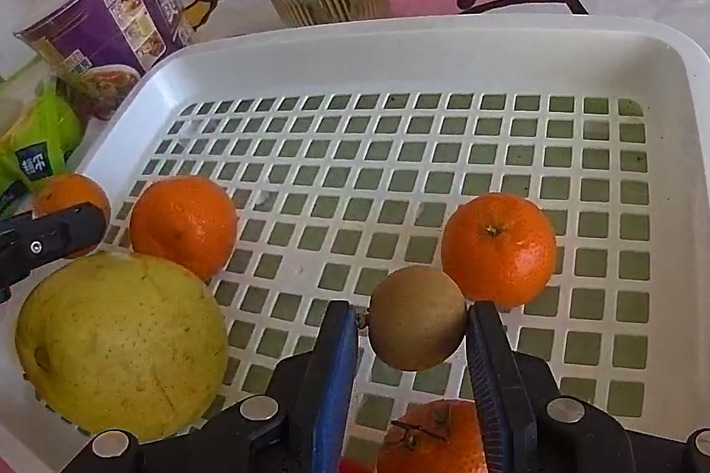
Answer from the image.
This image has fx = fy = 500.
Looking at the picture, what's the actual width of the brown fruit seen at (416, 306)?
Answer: ~2.3 centimetres
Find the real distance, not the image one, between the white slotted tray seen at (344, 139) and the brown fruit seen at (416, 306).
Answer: ~13.2 centimetres
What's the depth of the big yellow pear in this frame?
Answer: ~11.8 centimetres
